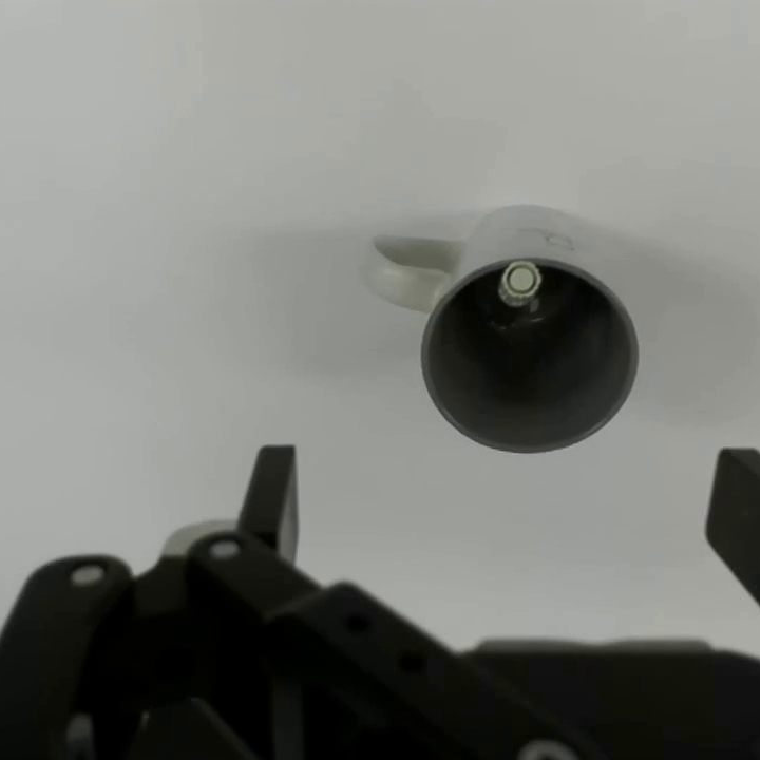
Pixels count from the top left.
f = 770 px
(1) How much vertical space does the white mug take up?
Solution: 13.2 cm.
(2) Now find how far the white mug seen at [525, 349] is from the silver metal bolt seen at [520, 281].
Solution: 12.5 cm.
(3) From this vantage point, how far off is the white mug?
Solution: 40.3 cm.
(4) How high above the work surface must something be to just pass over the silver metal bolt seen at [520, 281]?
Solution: 13.4 cm.
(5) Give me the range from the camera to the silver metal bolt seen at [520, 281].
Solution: 28.2 cm.
